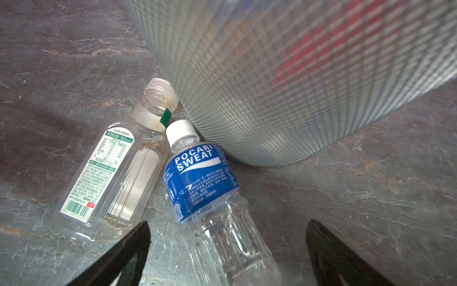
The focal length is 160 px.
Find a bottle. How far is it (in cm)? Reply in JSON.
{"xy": [230, 254], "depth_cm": 11.2}
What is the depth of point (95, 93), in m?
0.248
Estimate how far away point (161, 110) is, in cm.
18.8
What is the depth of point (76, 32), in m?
0.304
